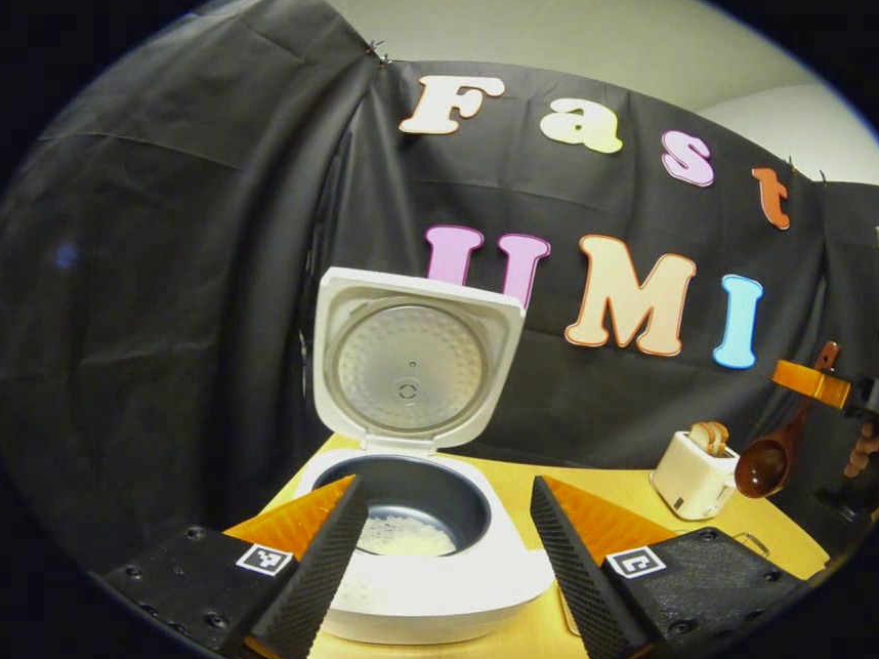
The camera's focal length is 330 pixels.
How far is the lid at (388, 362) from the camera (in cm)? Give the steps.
Real span ≈ 22.3 cm
Edges: (313, 353), (505, 378)
Span in the image = √((505 − 313)² + (378 − 353)²) = 194 px
Distance = focal length × real span ÷ span in the image = 330 × 22.3 ÷ 194 = 37.9 cm
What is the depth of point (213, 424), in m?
0.502
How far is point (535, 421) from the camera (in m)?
0.780
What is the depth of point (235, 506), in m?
0.554
